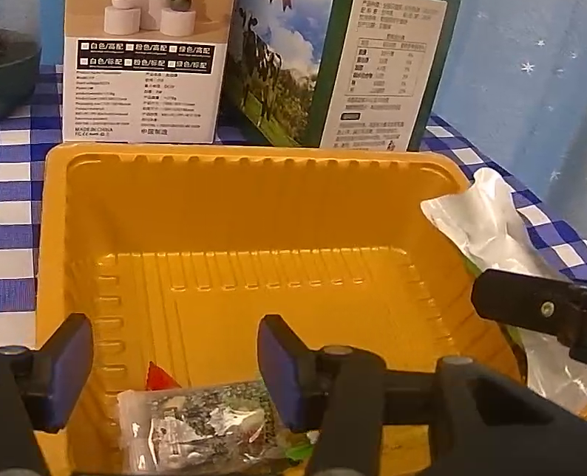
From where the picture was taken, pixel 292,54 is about 40.9 centimeters away.
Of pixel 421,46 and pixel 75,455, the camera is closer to pixel 75,455.
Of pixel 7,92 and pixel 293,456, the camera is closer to pixel 293,456.
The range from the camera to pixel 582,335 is 14.5 centimeters.
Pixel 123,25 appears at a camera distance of 38.6 centimeters.
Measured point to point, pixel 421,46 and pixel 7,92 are 34.7 centimeters apart.
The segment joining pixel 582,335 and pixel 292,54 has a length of 32.4 centimeters.
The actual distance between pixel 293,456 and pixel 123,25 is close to 33.3 centimeters.
